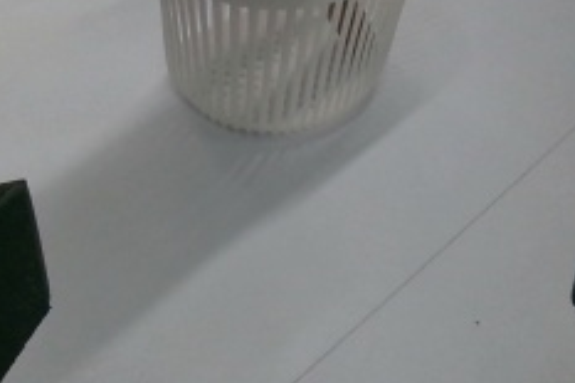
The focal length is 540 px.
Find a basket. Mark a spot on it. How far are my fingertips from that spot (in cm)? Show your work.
Where the fingertips would meet: pixel (300, 226), depth ~ 10.8 cm
Basket: pixel (289, 45), depth ~ 22.7 cm
Ahead = object depth - fingertip depth = 22.7 - 10.8 = 11.9 cm
Right of the fingertips ~ 0.1 cm
Down from the fingertips ~ -8.2 cm
Distance = sqrt(ahead**2 + right**2 + down**2) = sqrt(11.9**2 + 0.1**2 + (-8.2)**2) = 14.5 cm
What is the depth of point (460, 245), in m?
0.26
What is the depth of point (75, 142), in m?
0.27
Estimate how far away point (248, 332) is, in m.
0.23
